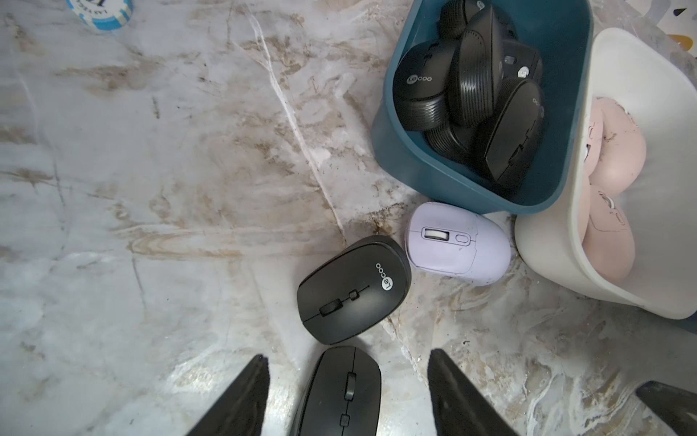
- Would the poker chip at pixel (100, 15) survive a crop that discards the left half of the image?
- no
- Shifting the gripper to the camera's left: is that moving closer to the poker chip at pixel (100, 15)?
- yes
- Pushing the teal bin at pixel (553, 24) rightward: does that bring it nearer the image centre?
- no
- After a pan to centre the teal bin at pixel (553, 24) that stops halfway, on which side of centre does the teal bin at pixel (553, 24) remain, left or right?
- right
- If you crop this photo from the top edge downward, is the poker chip at pixel (100, 15) the last of the two to be cut away, compared with the black mouse at pixel (357, 288)?
- no
